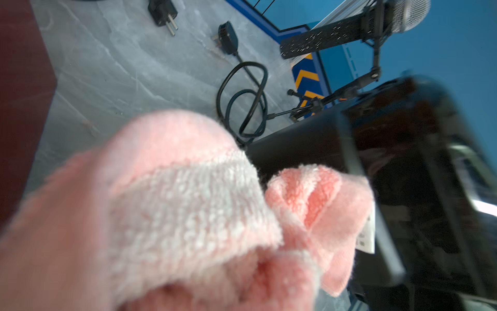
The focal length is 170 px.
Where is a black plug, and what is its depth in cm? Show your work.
Pixel: (163, 11)
Endpoints: (154, 21), (176, 10)
Apparent span = √((176 - 154)² + (21 - 10)²) = 25 px
Actual span ≈ 3.6 cm
Depth = focal length · actual span / apparent span = 170 · 3.6 / 25 = 24.5 cm
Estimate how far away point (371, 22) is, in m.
0.278
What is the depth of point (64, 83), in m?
0.172
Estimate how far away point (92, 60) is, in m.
0.194
